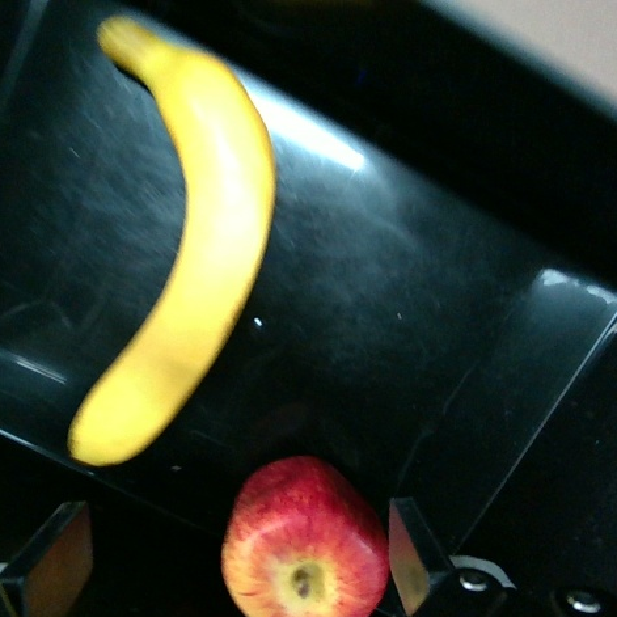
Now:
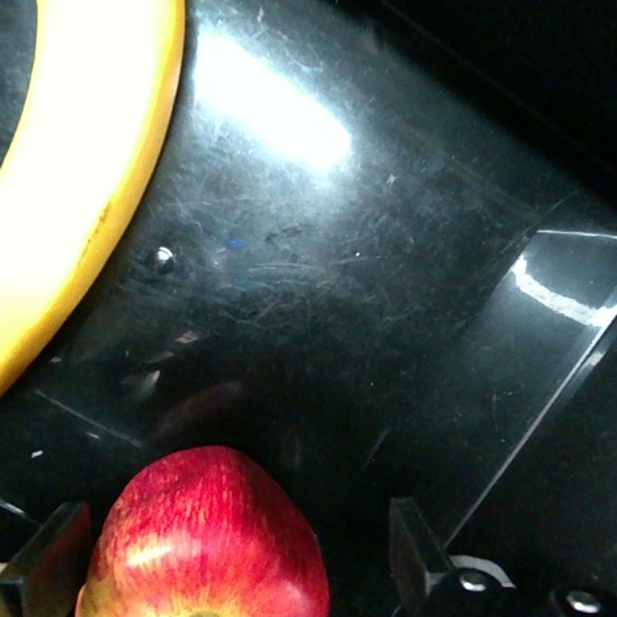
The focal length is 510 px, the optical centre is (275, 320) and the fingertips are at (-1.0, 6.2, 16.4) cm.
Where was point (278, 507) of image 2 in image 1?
[352, 497]
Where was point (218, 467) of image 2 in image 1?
[310, 469]
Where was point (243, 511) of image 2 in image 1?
[331, 497]
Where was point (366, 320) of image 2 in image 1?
[407, 362]
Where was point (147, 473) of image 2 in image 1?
[259, 475]
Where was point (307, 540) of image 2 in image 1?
[372, 517]
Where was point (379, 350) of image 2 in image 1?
[418, 383]
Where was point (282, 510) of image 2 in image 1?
[355, 498]
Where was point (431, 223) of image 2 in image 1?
[452, 291]
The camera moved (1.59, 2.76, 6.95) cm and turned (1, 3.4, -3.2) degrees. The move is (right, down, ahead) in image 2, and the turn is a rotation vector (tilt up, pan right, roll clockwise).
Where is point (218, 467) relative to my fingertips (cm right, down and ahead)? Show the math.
Match in image 1: (310, 469)
Lens distortion: small
Without the rotation = (310, 469) rotated by (-1, -3.4, 3.2) degrees = (271, 479)
Parallax in x = 271 - 218 = 53 px
Pixels from centre = 271 - 275 = -4 px
Depth = (focal length * move right - pixels from centre * move ahead) / parallax = (510 * 1.59 - (-4) * 6.95) / 53 = (810.9 - (-27.8)) / 53 = 838.7 / 53 = 15.8 cm
Right of the camera = (x - centre x) * depth / focal length = (218 - 275) * 15.8 / 510 = -1.8 cm
Down from the camera = (y - centre y) * depth / focal length = (467 - 320) * 15.8 / 510 = 4.6 cm
From the fingertips = (right, down, depth) - fingertips = (-1.8, 4.6, 15.8) - (-1.0, 6.2, 16.4) = (-0.8, -1.6, -0.6) cm
If I closed now, would that point be between the fingertips? maybe
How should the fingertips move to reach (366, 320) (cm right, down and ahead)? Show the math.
Match in image 1: (407, 362)
Lens distortion: small
Without the rotation = (407, 362) rotated by (-1, -3.4, 3.2) degrees = (373, 377)
Parallax in y = 377 - 320 = 57 px
Pixels from centre = 377 - 320 = 57 px
Depth = (focal length * move down - pixels from centre * move ahead) / parallax = (510 * 2.76 - 57 * 6.95) / 57 = (1407.6 - 396.15) / 57 = 1011.45 / 57 = 17.7 cm
Right of the camera = (x - centre x) * depth / focal length = (366 - 275) * 17.7 / 510 = 3.2 cm
Down from the camera = (y - centre y) * depth / focal length = (320 - 320) * 17.7 / 510 = 0.0 cm
From the fingertips = (right, down, depth) - fingertips = (3.2, 0.0, 17.7) - (-1.0, 6.2, 16.4) = (4.2, -6.2, 1.3) cm
If I closed now, would that point be between the fingertips? no
